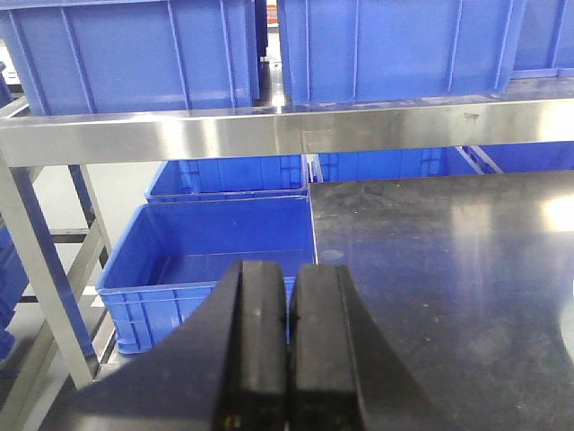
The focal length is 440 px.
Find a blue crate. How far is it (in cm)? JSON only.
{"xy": [347, 49], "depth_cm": 60.5}
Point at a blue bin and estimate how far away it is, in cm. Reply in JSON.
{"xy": [242, 177], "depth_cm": 145.8}
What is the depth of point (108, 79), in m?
0.610
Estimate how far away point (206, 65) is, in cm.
60.5
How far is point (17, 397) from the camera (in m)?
1.046
